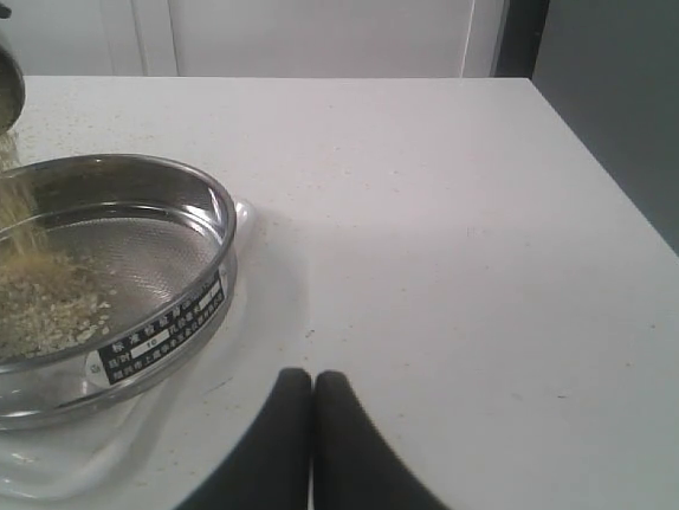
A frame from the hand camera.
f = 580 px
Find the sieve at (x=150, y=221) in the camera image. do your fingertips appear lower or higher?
lower
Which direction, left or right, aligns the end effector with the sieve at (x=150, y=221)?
left
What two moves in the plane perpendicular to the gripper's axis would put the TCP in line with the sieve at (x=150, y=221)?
11.6 centimeters left, 5.4 centimeters down
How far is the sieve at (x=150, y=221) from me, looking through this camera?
43.5 centimeters
